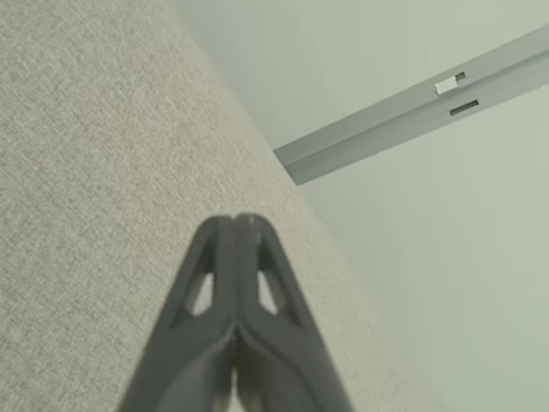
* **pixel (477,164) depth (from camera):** 84 centimetres.
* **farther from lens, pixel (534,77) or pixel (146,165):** Pixel (534,77).
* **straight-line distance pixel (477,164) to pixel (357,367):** 49 centimetres.
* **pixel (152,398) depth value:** 6 centimetres.
